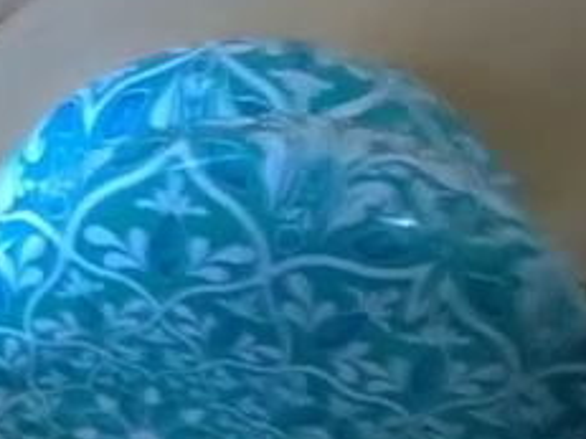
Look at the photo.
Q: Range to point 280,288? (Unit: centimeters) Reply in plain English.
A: Looking through the camera, point 280,288 is about 6.3 cm away.
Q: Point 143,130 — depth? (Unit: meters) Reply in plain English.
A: Point 143,130 lies at roughly 0.064 m from the camera.
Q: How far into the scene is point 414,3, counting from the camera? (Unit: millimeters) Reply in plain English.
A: The estimated depth of point 414,3 from the camera is 90 mm.
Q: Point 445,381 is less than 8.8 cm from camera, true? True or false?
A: True.
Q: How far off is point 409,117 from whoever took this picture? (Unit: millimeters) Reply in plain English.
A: The camera sees point 409,117 at a depth of 71 mm.
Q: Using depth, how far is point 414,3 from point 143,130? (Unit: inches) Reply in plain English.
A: The segment joining point 414,3 and point 143,130 has a length of 1.5 in.
